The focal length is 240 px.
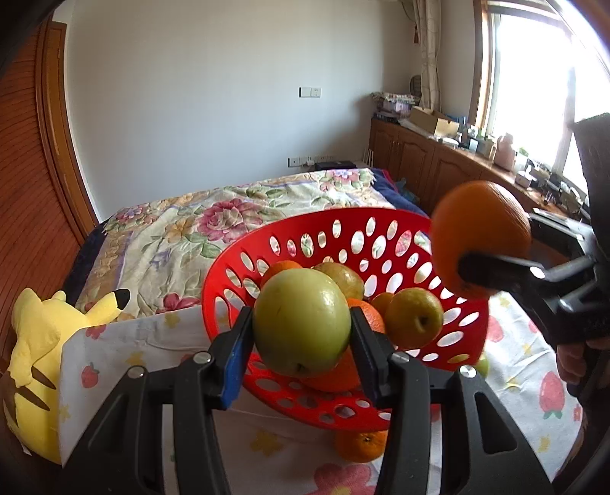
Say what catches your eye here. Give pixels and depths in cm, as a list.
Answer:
- red basket (343,225): 27.6 cm
- cloth (153,339): 22.0 cm

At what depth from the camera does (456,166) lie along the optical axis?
1.129 meters

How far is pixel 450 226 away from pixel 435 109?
194.3 centimetres

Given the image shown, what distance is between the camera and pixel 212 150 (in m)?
1.562

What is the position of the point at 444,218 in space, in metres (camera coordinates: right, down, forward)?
(0.089, -0.022, 0.127)

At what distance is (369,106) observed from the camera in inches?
66.16

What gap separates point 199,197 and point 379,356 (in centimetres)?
111.4

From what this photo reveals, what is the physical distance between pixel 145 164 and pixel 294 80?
4.243 ft

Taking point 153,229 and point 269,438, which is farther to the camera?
point 153,229

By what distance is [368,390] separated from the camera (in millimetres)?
73

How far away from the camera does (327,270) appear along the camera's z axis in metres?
0.233

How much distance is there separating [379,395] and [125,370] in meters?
0.269

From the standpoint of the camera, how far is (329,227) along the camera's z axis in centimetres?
27.5

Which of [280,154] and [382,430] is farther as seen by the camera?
[280,154]

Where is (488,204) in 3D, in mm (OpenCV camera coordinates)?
(109, -29, 104)

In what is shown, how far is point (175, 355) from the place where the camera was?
210mm

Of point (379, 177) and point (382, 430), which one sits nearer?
point (382, 430)

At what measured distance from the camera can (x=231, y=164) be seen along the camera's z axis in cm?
168.4
